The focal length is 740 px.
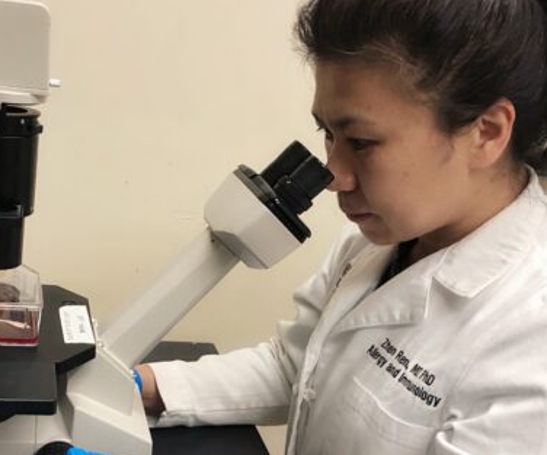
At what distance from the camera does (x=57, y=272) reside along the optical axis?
1250 millimetres

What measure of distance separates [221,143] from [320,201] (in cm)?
22

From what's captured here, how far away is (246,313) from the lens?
1.36 m

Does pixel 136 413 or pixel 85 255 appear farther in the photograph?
pixel 85 255

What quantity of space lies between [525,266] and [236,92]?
0.63 m

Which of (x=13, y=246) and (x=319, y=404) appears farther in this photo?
(x=319, y=404)

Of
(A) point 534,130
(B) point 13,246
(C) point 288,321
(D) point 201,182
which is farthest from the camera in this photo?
(D) point 201,182

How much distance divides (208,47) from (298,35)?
423 mm

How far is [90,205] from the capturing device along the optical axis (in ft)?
4.03

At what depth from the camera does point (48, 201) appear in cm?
121

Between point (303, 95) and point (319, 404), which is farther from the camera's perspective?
point (303, 95)

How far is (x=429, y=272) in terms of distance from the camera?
2.65 feet

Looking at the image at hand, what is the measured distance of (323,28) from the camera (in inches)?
29.7

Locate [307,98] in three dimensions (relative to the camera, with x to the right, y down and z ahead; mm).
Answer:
(58, -221, 1283)

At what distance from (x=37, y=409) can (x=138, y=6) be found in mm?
761

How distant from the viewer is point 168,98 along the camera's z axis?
121 cm

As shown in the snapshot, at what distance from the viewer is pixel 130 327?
76 cm

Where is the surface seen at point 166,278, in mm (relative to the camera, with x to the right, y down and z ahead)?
(-113, 54, 773)

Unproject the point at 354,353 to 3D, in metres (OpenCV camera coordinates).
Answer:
(0.09, 0.15, 0.85)

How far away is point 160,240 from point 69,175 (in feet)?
0.62

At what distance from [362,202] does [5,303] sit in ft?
1.25

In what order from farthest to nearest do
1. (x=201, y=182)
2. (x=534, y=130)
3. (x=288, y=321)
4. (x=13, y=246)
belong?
1. (x=201, y=182)
2. (x=288, y=321)
3. (x=534, y=130)
4. (x=13, y=246)

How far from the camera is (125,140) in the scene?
3.97 ft
